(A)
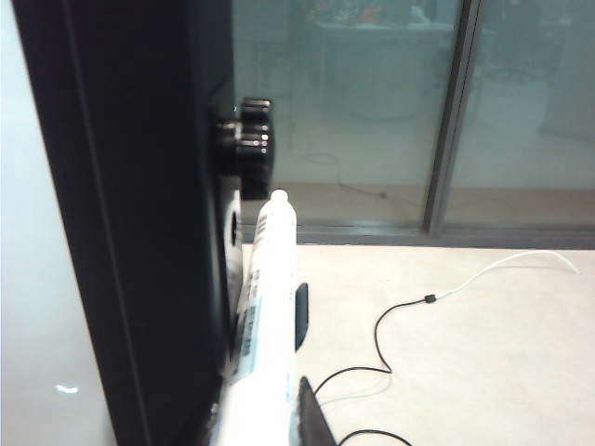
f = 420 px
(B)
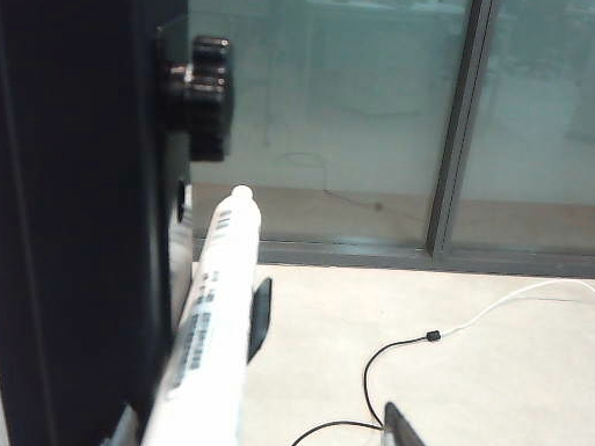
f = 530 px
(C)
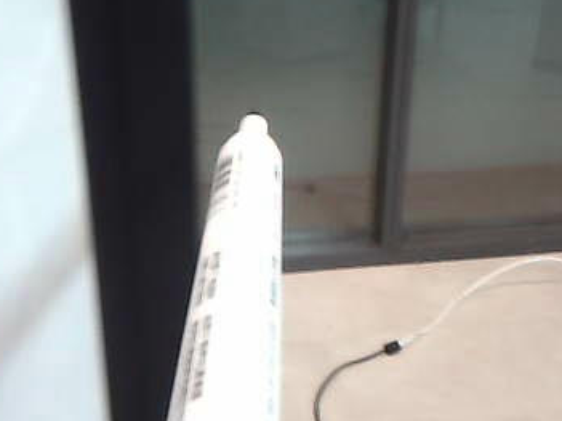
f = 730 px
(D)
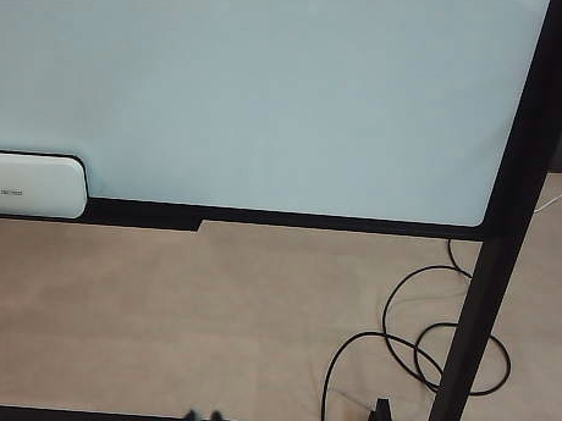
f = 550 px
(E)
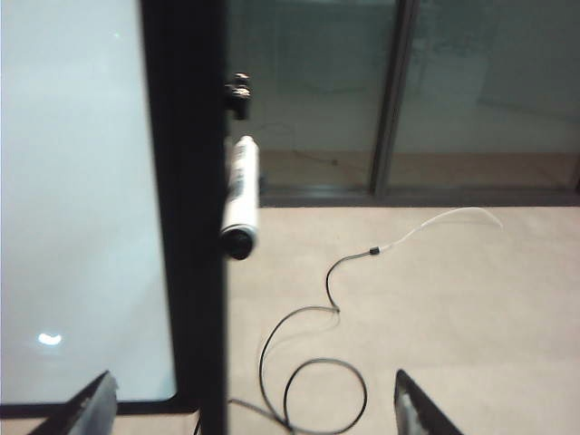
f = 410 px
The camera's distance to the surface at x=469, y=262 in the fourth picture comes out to 167 cm.
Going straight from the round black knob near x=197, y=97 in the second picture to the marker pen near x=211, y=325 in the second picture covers 5 cm.
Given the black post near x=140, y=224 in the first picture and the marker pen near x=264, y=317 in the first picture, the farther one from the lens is the marker pen.
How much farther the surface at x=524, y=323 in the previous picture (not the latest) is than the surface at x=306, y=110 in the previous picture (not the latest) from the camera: 96 cm.
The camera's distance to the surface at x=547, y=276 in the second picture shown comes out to 183 cm.
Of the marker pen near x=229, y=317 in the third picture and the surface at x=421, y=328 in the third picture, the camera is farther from the surface at x=421, y=328 in the third picture.
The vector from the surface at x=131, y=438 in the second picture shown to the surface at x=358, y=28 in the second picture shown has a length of 149 cm.
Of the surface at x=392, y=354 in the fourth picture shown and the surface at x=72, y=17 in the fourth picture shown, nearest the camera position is the surface at x=72, y=17 in the fourth picture shown.
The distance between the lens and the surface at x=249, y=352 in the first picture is 10 cm.
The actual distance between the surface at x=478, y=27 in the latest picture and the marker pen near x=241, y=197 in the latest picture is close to 170 cm.
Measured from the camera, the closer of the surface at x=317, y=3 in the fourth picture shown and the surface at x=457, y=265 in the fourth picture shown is the surface at x=317, y=3 in the fourth picture shown.
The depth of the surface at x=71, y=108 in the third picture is 23 cm.
